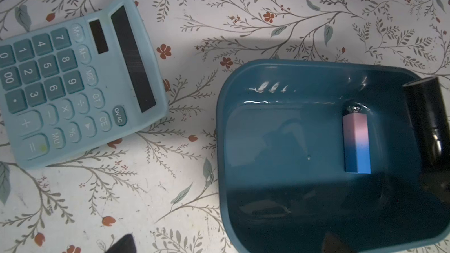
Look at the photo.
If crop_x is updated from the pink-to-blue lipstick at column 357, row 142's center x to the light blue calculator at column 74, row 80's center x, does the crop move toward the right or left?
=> left
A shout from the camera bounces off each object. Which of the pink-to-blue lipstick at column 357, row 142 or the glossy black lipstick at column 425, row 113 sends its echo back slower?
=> the pink-to-blue lipstick
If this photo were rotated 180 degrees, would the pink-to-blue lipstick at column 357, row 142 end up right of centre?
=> no
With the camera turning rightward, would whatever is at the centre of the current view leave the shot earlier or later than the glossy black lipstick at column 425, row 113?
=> earlier
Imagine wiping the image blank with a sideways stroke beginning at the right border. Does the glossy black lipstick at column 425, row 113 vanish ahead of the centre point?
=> yes
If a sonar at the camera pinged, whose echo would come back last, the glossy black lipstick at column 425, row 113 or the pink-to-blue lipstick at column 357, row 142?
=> the pink-to-blue lipstick
